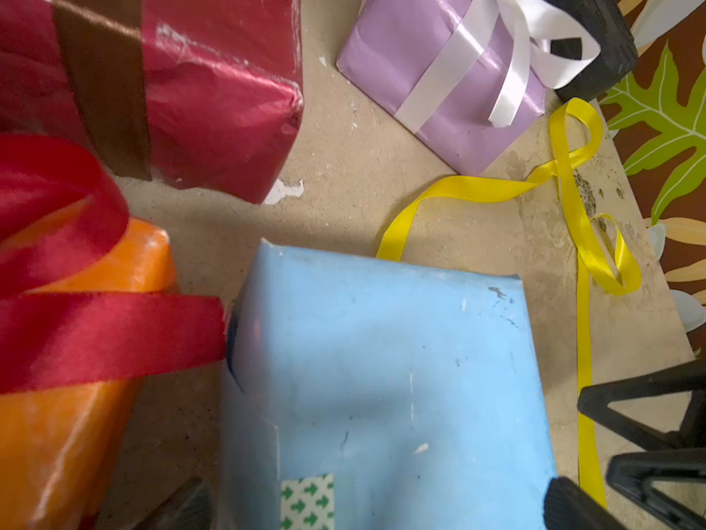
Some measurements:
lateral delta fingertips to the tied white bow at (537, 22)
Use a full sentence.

The side offset from the fingertips to the tied white bow at (537, 22) works out to 10.4 centimeters to the right.

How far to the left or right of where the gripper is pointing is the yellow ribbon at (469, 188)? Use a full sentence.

The left-right offset of the yellow ribbon at (469, 188) with respect to the end effector is 7.3 centimeters to the right.

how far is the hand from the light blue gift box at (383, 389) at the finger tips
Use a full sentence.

The light blue gift box at (383, 389) sits 3.2 centimeters from the gripper's fingertips.

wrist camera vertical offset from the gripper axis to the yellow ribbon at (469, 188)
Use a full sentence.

To line the gripper up with the yellow ribbon at (469, 188) in its own frame, it must move 3.8 centimeters up.

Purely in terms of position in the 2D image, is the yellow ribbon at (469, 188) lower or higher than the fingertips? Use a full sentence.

In the 2D image, the yellow ribbon at (469, 188) appears higher than the fingertips.

